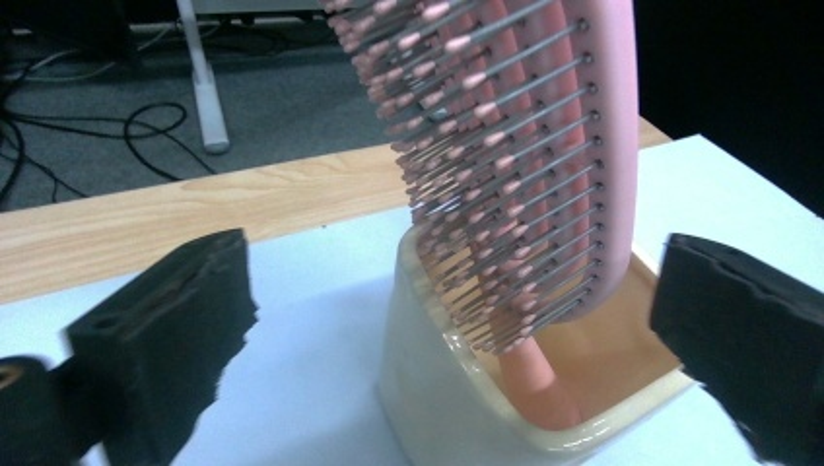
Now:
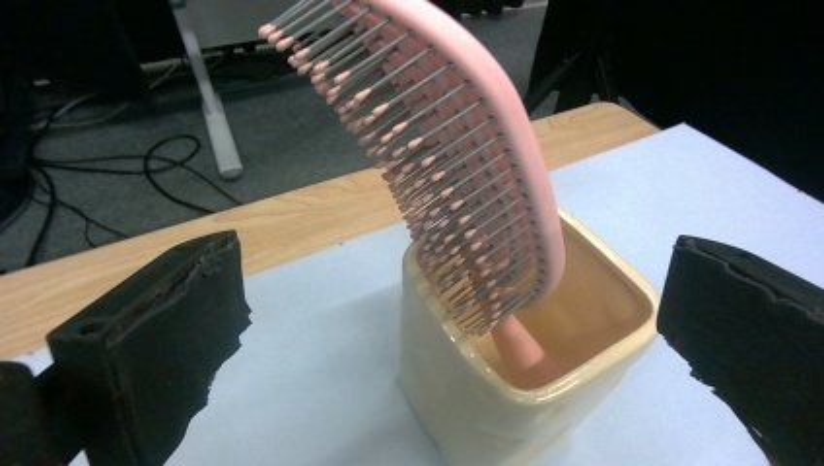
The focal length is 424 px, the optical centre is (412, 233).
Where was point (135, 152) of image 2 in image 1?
[115, 115]
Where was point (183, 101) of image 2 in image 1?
[172, 68]
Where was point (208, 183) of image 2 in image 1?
[191, 155]
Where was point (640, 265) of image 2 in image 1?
hidden
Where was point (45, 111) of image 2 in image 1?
[22, 63]
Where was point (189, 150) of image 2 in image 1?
[174, 119]
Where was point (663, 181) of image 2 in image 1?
[677, 192]
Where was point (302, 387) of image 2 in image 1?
[262, 388]
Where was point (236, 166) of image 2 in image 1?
[222, 140]
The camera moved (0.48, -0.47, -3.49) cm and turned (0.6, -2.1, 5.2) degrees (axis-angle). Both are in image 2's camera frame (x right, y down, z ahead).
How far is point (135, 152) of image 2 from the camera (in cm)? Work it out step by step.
Match in image 1: (115, 115)
Lens distortion: small
With the camera's turn undone = (115, 115) rotated by (-0.6, 2.1, -5.2) degrees = (129, 149)
Disparity in x = 129 - 135 = -6 px, too small to triangulate
Depth ≈ 138.4 cm
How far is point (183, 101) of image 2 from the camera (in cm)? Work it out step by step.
Match in image 1: (172, 68)
Lens distortion: small
With the camera's turn undone = (172, 68) rotated by (-0.6, 2.1, -5.2) degrees = (180, 98)
Disparity in x = 180 - 183 = -3 px, too small to triangulate
Depth ≈ 159.0 cm
